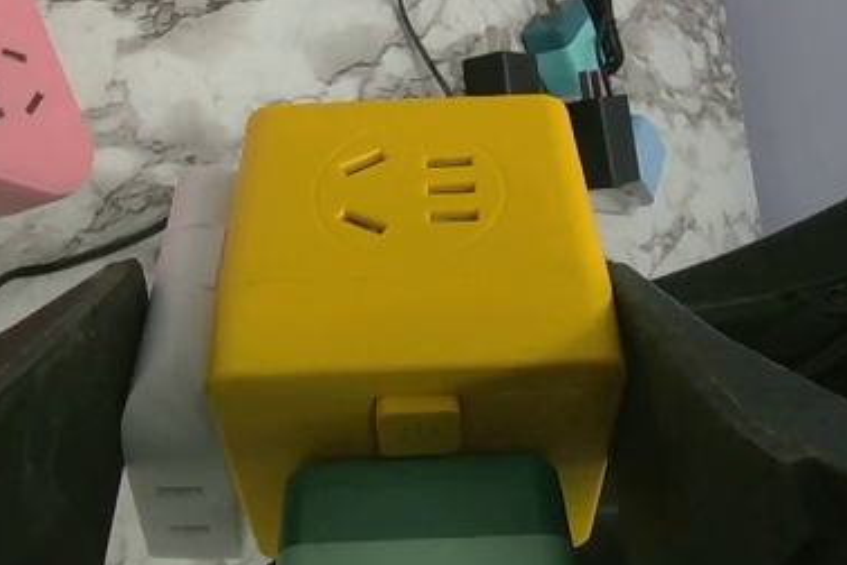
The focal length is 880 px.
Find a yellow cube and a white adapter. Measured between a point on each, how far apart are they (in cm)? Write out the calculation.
Yellow cube: at (415, 294), depth ≈ 12.6 cm
White adapter: at (182, 480), depth ≈ 13.4 cm
Difference in the image plane ≈ 4.6 cm
Depth difference = 13.4 - 12.6 = 0.8 cm
Straight-line distance = sqrt(difference in the image plane^2 + depth difference^2) = sqrt(4.6^2 + 0.8^2) = 4.7 cm
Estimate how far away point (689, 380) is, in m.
0.097
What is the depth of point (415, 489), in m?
0.123
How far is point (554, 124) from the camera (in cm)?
15.3
